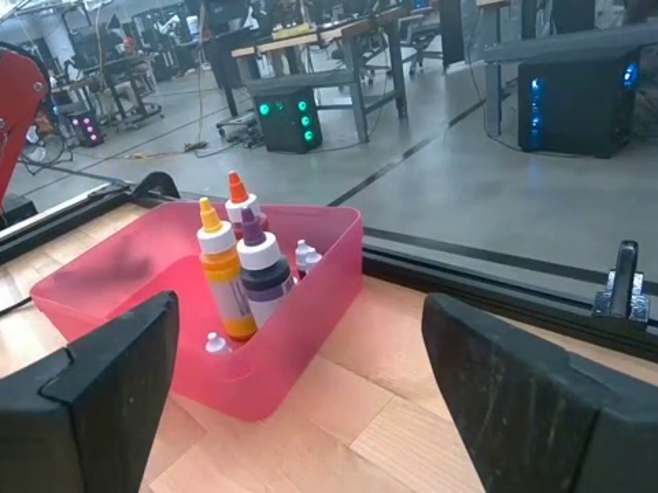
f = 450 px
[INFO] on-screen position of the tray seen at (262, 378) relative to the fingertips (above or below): below
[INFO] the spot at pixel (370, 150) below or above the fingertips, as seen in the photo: above
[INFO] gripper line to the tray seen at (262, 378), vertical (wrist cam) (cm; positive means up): -12
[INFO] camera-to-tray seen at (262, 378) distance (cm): 28
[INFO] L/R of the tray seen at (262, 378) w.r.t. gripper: left
